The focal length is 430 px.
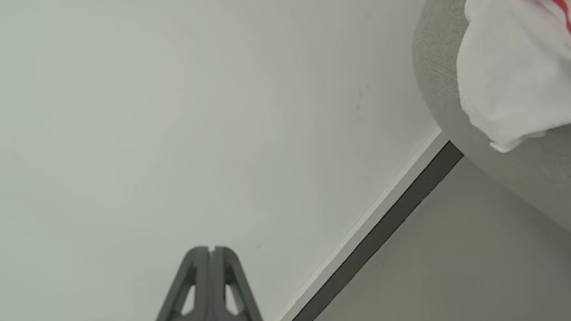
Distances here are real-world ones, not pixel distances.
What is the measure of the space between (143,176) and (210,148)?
0.374 feet

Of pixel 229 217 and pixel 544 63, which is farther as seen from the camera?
pixel 229 217

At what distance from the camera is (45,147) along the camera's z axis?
1.912 feet

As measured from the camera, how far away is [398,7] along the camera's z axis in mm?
633

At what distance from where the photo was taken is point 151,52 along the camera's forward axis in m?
0.57

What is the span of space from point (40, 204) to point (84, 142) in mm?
132

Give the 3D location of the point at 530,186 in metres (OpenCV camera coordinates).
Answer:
(0.169, 0.020, 0.321)

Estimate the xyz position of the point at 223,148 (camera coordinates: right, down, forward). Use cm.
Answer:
(-9.6, -1.8, 65.0)

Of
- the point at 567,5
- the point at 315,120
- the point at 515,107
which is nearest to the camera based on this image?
the point at 567,5

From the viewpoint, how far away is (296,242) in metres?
0.75

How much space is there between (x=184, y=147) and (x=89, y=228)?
212mm

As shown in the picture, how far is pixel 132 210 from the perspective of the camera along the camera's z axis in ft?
2.14

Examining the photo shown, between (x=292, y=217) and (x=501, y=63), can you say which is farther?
(x=292, y=217)

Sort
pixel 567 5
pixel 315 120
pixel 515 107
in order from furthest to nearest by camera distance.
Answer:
pixel 315 120 → pixel 515 107 → pixel 567 5

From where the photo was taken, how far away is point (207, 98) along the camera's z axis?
2.021 ft

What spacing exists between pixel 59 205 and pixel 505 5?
617 millimetres

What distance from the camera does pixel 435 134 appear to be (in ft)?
2.34

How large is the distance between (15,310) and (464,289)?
0.75m

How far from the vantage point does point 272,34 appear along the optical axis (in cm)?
60.5

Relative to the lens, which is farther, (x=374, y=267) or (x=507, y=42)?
(x=374, y=267)

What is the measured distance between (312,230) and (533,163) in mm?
488

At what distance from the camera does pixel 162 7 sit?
559mm

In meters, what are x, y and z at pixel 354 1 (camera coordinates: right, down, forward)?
(0.086, -0.207, 0.616)
